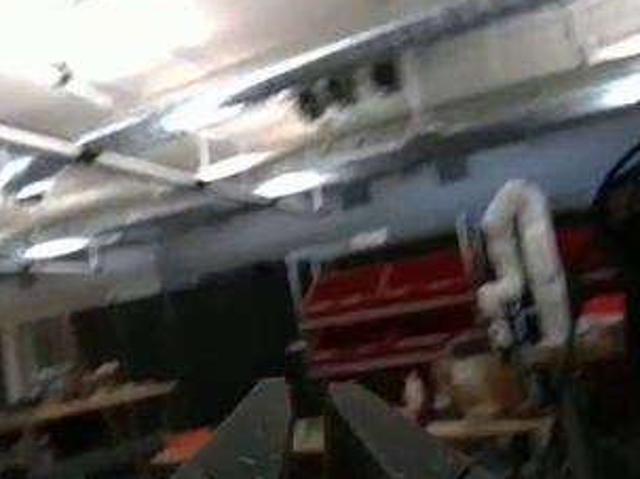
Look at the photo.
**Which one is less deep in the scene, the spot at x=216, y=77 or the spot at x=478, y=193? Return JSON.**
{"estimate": "spot at x=216, y=77"}

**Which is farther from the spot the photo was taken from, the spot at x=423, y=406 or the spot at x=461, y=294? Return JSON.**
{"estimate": "spot at x=461, y=294"}

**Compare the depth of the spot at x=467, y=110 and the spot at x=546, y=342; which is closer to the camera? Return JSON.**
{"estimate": "spot at x=546, y=342"}

